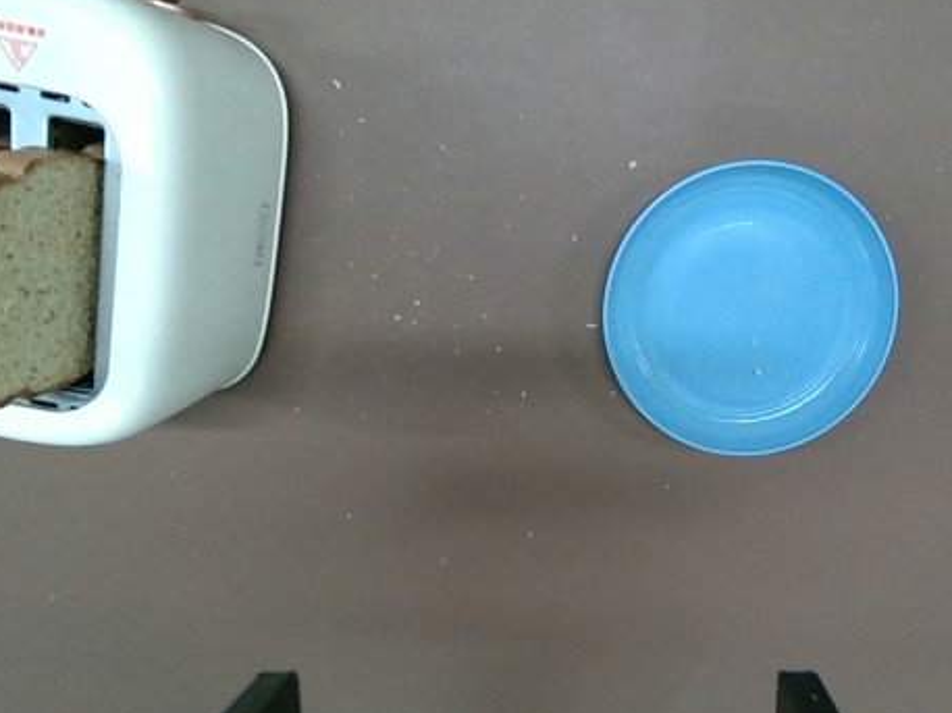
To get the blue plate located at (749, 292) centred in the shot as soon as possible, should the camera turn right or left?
right
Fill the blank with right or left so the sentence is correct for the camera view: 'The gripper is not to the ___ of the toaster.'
left
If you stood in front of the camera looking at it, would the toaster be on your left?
no
